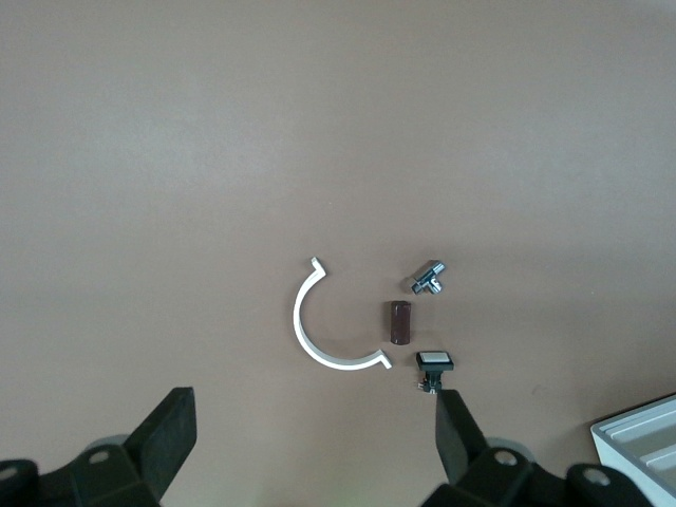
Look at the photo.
Camera-to-pixel x=426, y=398 range?
A. 0.187 m B. 0.347 m C. 0.645 m D. 1.198 m
C.
Please report the distance between the lens and pixel x=267, y=315.
A. 0.614 m B. 0.331 m
A.
How far is pixel x=248, y=277 from me, looking through this camera?
A. 0.853 m B. 0.604 m
B.
What's the camera depth reading for pixel x=149, y=302?
A. 0.605 m B. 0.304 m C. 0.076 m D. 0.152 m
A.
How far apart are pixel x=149, y=302 and pixel x=426, y=398 in real space, point to point?
A. 0.449 m B. 0.319 m C. 0.887 m D. 0.631 m
A.
Depth to pixel x=532, y=94, please.
A. 0.579 m B. 0.401 m C. 0.278 m
A.
Give me the range from the camera to pixel x=508, y=263.
A. 0.616 m B. 0.173 m C. 0.327 m
A.
Estimate the camera's range to pixel x=327, y=452.
A. 1.191 m B. 0.654 m
B.
